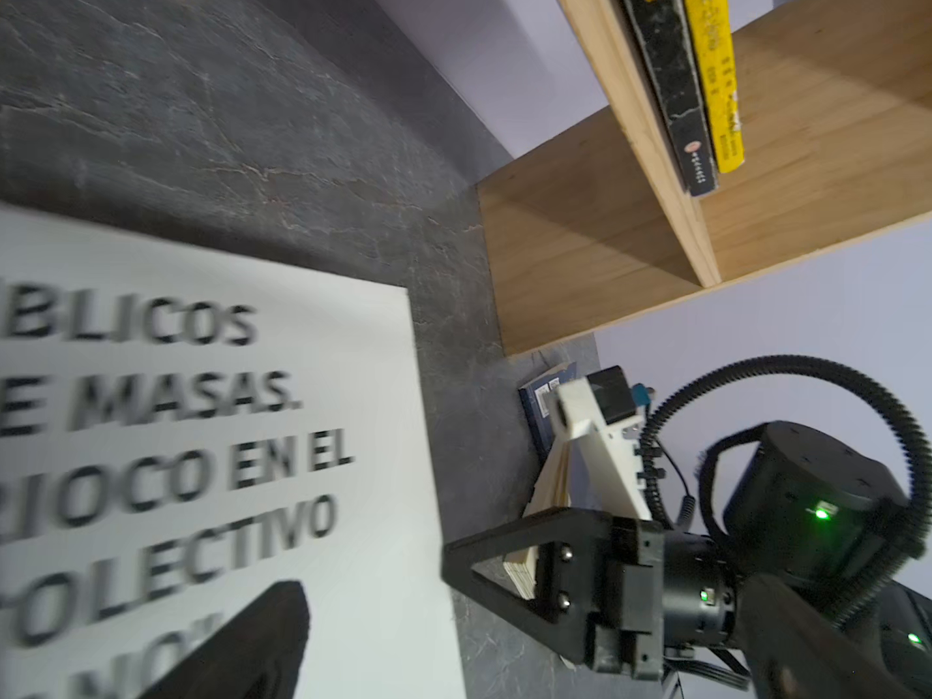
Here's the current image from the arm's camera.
When the yellow book at [716, 73] is pulled away from the thick white book at [185, 446], which side of the yellow book at [716, 73] goes last, left or right?
=> left
If a wiper moved rightward across the whole photo, which would it pass later, the thick white book at [185, 446] or the yellow book at [716, 73]?
=> the yellow book
